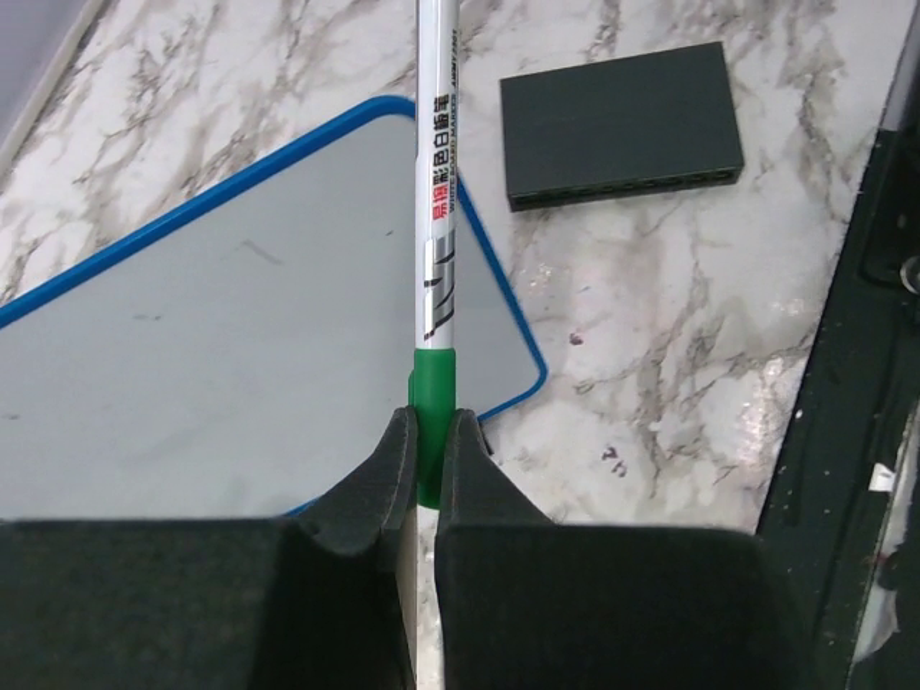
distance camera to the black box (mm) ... 388
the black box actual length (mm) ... 156
